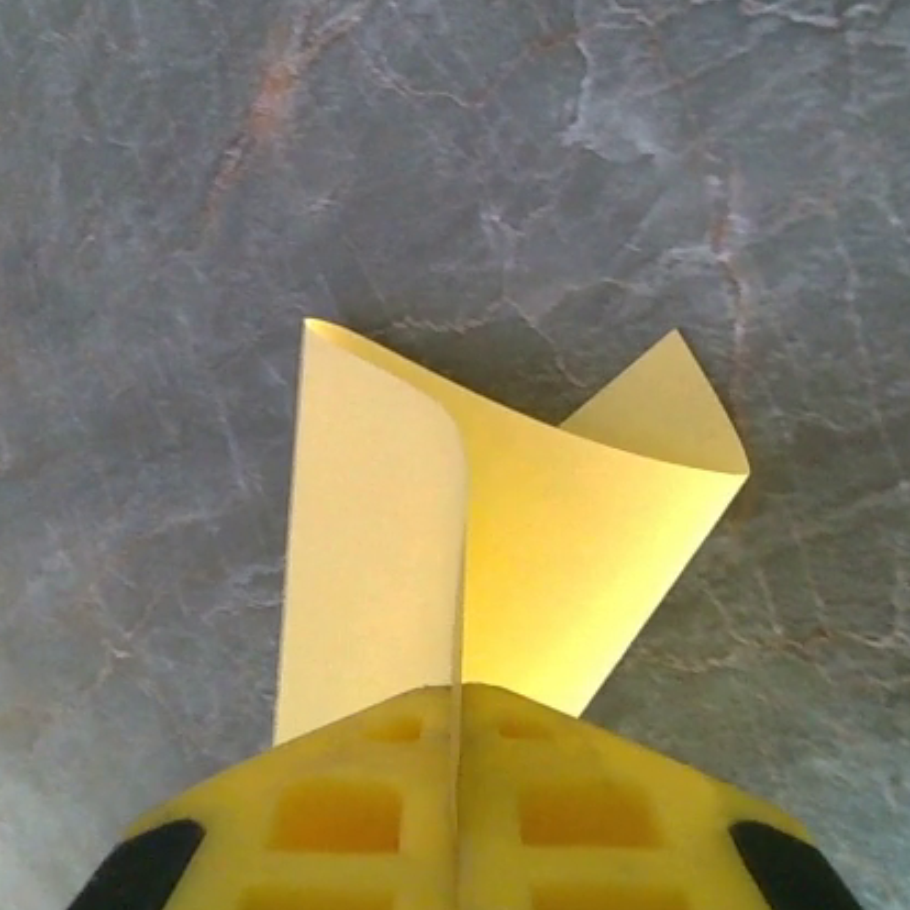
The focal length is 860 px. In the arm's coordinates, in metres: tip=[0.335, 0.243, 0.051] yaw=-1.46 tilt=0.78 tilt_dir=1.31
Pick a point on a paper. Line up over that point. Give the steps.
Paper: pixel (500, 535)
Spot straight below the gripper: (622, 634)
Error right in the picture ≈ -0.020 m
Error up in the picture ≈ 0.010 m
Picture right, in the arm's axes = (cos(yaw), sin(yaw)) = (cos(-1.46), sin(-1.46)) = (0.111, -0.994)
Picture up, in the arm's axes = (-sin(yaw), cos(yaw)) = (0.994, 0.111)
Move = error right · picture right + error up · picture up = -0.020 · (0.111, -0.994) + 0.010 · (0.994, 0.111) = (0.008, 0.021) m
Target = tip + move = (0.335, 0.243) + (0.008, 0.021) = (0.343, 0.264) m
Distance to move = √(0.008² + 0.021²) = 0.022 m
Lined up before moving (within 0.02 m)? 0.022 ≥ 0.02, so no
